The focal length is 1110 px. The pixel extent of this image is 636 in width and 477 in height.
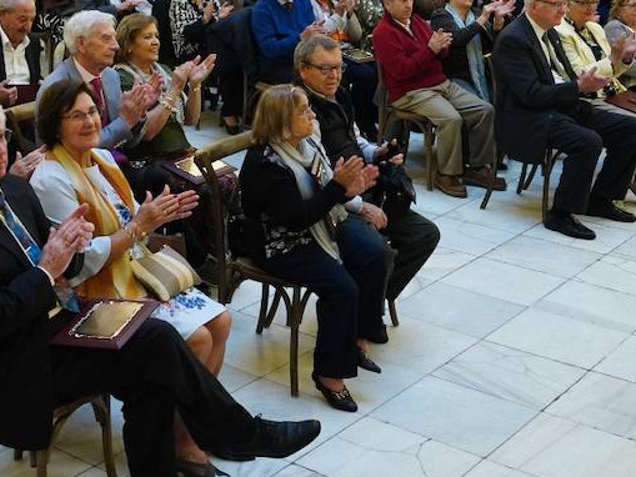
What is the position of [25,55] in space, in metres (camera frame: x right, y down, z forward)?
(-1.59, -1.00, 5.88)

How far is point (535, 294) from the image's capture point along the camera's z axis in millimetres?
5339

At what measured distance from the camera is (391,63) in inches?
256

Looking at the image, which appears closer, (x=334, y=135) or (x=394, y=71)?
(x=334, y=135)

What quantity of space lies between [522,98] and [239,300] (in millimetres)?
2144

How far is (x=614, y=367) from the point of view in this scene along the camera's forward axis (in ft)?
15.3

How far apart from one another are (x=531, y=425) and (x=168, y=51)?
409 centimetres

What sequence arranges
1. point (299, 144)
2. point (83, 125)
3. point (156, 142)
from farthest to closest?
1. point (156, 142)
2. point (299, 144)
3. point (83, 125)

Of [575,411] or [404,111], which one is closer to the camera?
[575,411]

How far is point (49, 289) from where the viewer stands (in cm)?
294

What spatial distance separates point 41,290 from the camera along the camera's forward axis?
9.60 feet

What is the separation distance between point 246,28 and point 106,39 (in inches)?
105

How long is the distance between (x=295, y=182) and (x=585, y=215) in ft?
9.79

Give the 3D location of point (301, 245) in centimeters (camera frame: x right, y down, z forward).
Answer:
(-6, 2, 405)

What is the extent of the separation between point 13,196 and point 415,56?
12.2ft

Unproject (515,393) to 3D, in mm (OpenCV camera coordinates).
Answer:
(709, 566, 4374)

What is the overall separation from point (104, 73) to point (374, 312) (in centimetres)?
148

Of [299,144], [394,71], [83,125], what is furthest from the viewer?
[394,71]

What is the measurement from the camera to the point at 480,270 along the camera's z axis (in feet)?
18.3

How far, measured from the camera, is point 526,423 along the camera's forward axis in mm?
4157

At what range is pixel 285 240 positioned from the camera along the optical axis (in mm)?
4046

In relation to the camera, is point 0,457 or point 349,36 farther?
point 349,36

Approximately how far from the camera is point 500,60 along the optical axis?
6.23 meters
